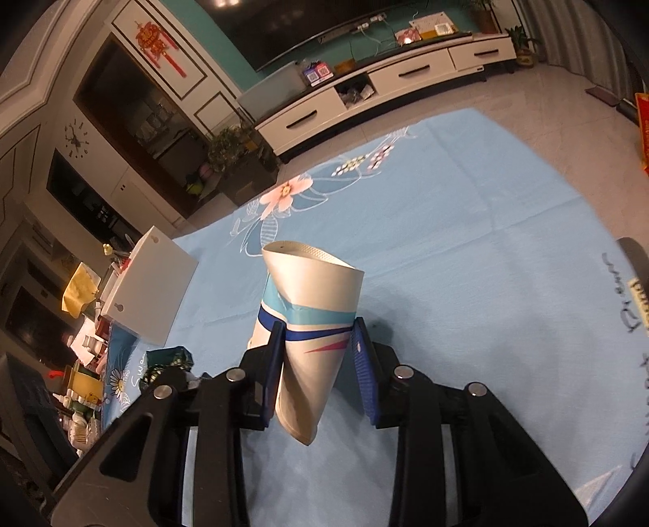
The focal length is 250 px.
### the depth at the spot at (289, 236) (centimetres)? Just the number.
32.2

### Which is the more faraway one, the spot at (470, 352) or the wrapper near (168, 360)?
wrapper near (168, 360)

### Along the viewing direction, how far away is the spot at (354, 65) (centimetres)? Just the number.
123.3

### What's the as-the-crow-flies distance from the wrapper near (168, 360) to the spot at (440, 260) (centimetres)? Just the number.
23.4

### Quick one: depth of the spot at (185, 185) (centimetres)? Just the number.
275.2

